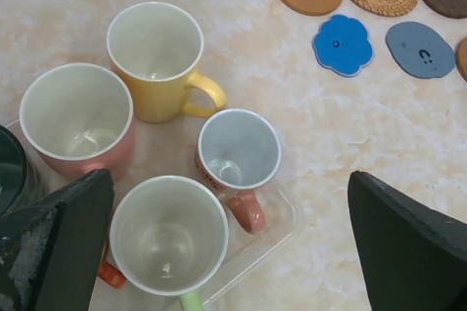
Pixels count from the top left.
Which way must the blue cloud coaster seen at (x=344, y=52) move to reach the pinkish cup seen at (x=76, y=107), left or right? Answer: left
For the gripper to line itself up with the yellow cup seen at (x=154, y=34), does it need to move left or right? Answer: left
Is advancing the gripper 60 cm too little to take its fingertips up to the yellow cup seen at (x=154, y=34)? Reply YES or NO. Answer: NO
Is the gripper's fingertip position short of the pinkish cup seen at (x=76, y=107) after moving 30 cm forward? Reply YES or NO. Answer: NO
